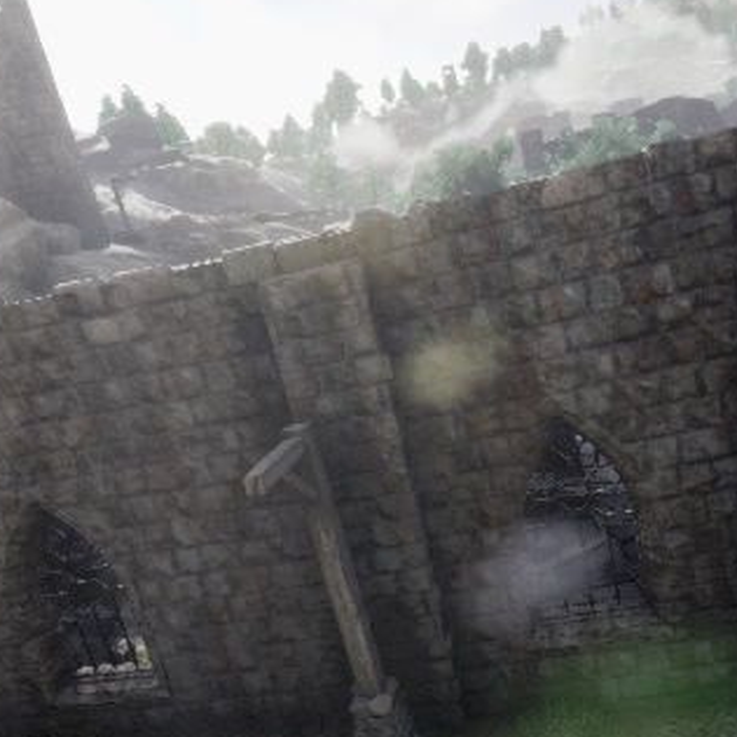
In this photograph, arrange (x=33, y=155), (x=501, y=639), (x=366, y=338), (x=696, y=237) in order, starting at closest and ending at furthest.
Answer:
(x=696, y=237) → (x=366, y=338) → (x=501, y=639) → (x=33, y=155)

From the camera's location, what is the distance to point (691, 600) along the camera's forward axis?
900 centimetres

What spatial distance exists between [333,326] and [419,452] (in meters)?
1.95

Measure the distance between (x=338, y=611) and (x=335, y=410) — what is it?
2.47 m

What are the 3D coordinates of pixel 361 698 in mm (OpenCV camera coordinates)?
(-74, 4198, 9212)

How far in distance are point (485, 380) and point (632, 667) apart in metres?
4.48

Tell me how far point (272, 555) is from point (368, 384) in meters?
3.03

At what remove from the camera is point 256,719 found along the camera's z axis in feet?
36.7

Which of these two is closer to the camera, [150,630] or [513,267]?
[513,267]

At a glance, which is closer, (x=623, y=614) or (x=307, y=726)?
(x=623, y=614)

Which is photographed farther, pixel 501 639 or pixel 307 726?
pixel 307 726

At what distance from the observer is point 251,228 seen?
47426 mm

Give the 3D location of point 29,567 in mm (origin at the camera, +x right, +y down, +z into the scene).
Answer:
(-4938, 3030, 11820)

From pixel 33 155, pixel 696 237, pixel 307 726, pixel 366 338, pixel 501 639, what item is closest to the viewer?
pixel 696 237

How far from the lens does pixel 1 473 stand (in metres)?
11.4

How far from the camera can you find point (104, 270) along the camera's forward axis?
38.7m

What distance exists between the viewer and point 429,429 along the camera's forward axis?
375 inches

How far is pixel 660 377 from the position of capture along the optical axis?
853 centimetres

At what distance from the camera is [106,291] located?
10254 millimetres

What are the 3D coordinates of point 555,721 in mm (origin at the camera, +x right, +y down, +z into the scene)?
(2431, 4617, 9064)

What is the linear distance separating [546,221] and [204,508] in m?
5.96

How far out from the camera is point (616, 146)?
129 feet

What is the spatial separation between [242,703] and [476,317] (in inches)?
269
